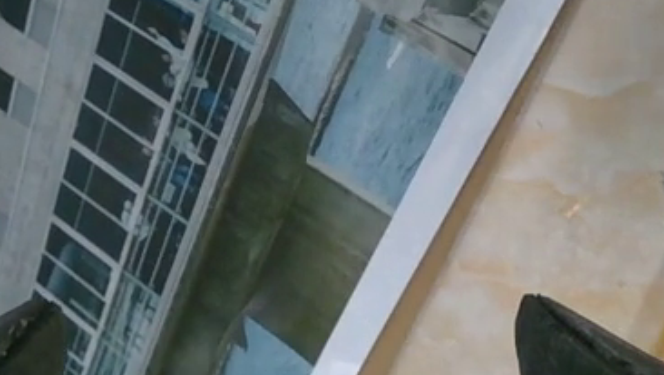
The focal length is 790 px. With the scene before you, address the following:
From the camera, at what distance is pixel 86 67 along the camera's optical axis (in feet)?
0.937

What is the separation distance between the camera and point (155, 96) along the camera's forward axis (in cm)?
27.5

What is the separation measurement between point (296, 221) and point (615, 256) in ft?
0.329

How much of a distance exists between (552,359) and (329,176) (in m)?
0.133

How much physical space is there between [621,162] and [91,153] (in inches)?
7.42

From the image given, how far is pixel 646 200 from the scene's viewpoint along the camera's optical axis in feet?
0.687

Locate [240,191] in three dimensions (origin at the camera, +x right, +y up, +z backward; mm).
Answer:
(-32, -1, -268)

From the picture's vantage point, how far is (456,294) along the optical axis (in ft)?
0.795

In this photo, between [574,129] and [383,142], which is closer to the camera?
[574,129]

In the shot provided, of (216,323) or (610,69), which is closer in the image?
(610,69)

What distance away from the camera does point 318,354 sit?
0.273m

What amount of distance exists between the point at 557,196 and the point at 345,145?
0.066 metres

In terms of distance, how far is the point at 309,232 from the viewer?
26.0 centimetres

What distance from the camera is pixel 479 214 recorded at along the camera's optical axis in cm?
23.2

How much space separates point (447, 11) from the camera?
220mm

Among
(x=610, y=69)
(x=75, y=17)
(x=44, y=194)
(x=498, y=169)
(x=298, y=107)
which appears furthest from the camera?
(x=44, y=194)

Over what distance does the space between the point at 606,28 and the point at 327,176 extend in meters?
0.095

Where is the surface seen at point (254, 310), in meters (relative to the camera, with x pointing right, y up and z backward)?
(-0.028, -0.044, -0.280)

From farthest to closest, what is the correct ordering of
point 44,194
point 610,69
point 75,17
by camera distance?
point 44,194 > point 75,17 > point 610,69

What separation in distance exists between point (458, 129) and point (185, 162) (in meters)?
0.100

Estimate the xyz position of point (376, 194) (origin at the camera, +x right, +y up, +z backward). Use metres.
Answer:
(0.014, -0.002, -0.246)

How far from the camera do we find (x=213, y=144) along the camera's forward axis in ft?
0.881

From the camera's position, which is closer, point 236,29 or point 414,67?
point 414,67
